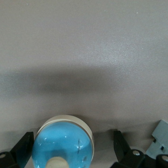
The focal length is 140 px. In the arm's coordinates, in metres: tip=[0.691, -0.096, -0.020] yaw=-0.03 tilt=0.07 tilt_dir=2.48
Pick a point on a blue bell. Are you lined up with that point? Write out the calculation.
Blue bell: pixel (63, 139)
Going straight down, the gripper lands at: (73, 133)
Offset right in the picture ~ -0.003 m
Offset up in the picture ~ 0.016 m, ignoring height (the point only appears below the landing spot because of the viewpoint)
Picture right, in the arm's axes = (cos(yaw), sin(yaw)) = (cos(-0.03), sin(-0.03)) = (1.000, -0.030)
Picture up, in the arm's axes = (-sin(yaw), cos(yaw)) = (0.030, 1.000)
Move = offset right * picture right + offset up * picture up = -0.003 * (1.000, -0.030) + 0.016 * (0.030, 1.000) = (-0.003, 0.016) m
Goal = tip + move = (0.691, -0.096) + (-0.003, 0.016) = (0.688, -0.080) m
Distance to move = sqrt((-0.003)**2 + 0.016**2) = 0.016 m
Lined up (within 0.02 m)? 0.016 < 0.02, so yes
